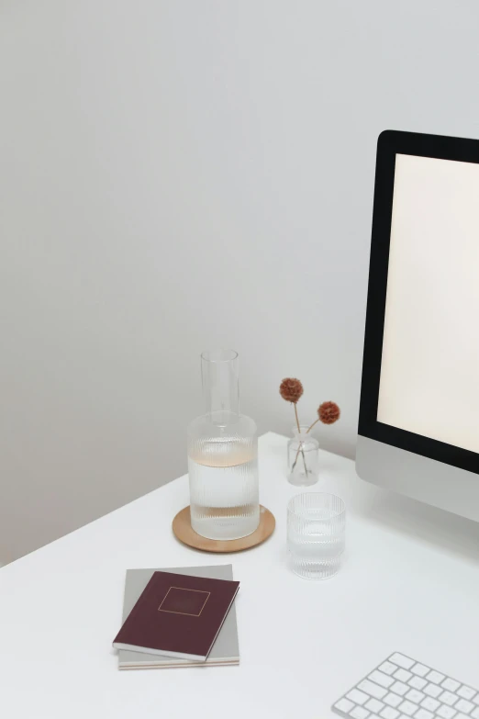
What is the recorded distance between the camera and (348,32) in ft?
3.35

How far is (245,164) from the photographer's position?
119cm

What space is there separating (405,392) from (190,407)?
0.56 m

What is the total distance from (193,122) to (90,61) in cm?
24

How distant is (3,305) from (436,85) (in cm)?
104

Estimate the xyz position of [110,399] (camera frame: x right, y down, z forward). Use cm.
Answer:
(-24, 8, 154)

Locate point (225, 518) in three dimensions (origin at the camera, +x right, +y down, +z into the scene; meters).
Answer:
(-0.02, 0.19, 0.97)

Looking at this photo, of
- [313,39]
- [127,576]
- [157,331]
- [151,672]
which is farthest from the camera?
[157,331]

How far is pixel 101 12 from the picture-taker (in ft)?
4.25

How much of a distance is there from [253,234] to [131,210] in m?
0.26

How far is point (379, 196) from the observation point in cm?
86

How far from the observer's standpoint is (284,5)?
42.3 inches

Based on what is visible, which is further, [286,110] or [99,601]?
[286,110]

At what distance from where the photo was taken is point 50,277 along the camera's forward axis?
61.6 inches

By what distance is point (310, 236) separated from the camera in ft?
3.77

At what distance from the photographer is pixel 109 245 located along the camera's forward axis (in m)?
1.43

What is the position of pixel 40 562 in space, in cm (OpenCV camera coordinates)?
(-23, 23, 93)

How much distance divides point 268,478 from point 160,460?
0.41 meters

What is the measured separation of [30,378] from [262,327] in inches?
25.1

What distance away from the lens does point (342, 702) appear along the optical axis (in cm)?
70

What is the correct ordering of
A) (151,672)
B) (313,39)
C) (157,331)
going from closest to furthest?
(151,672)
(313,39)
(157,331)

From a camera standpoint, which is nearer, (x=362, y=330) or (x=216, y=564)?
(x=216, y=564)

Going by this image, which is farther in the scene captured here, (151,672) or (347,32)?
(347,32)
